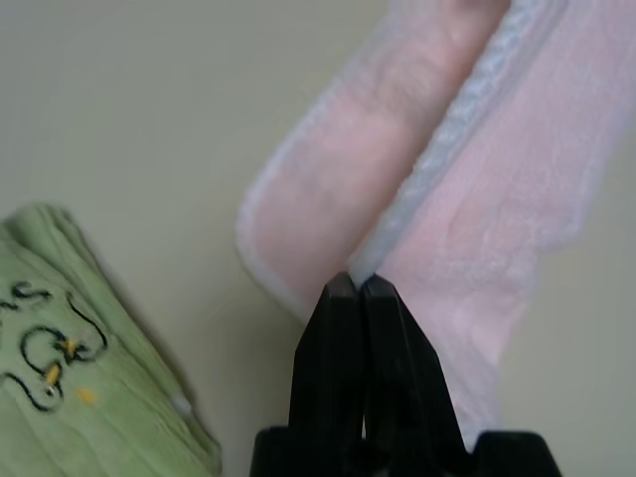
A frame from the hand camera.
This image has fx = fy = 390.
How far is the spot at x=201, y=340 to the spot at x=336, y=137, in m?
0.125 m
Find the depth of the spot at x=201, y=340. Use m.
0.195 m
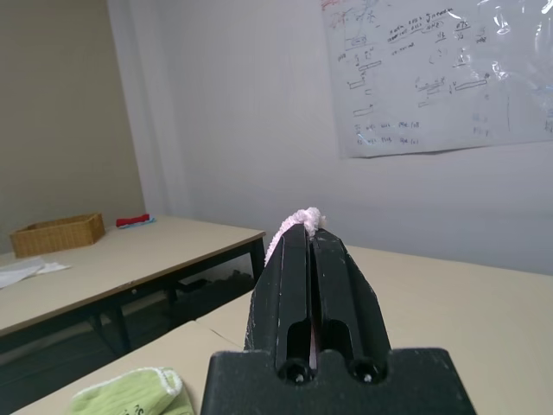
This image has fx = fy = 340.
How far is the spot at x=66, y=235 to the spot at x=232, y=15, in m?
1.413 m
Find the depth of the spot at x=269, y=315. Use m.
0.084 m
